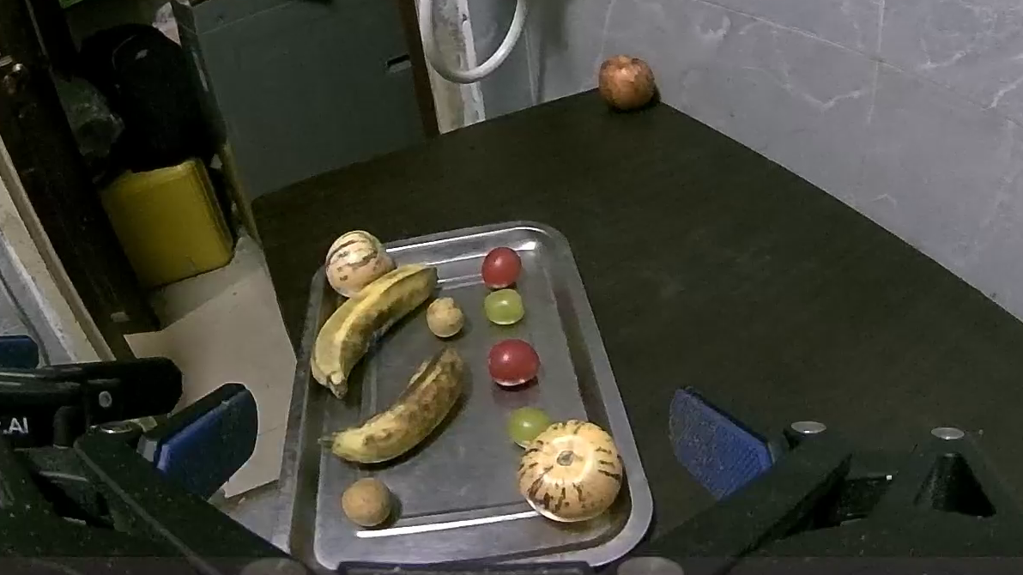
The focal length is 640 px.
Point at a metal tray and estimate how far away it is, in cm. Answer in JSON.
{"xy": [588, 330], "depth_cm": 42.4}
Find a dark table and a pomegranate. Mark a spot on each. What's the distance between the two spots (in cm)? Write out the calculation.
Dark table: pixel (799, 263), depth ≈ 46.5 cm
Pomegranate: pixel (625, 81), depth ≈ 69.8 cm
Gap across the image ≈ 21.3 cm
Depth gap = 69.8 - 46.5 = 23.3 cm
Total distance = √(gap across the image² + depth gap²) = √(21.3² + 23.3²) = 31.6 cm
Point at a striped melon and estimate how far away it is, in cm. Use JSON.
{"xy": [569, 469], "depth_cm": 30.2}
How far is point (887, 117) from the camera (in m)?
0.44
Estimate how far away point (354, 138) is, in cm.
140.2
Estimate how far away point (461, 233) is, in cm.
53.7
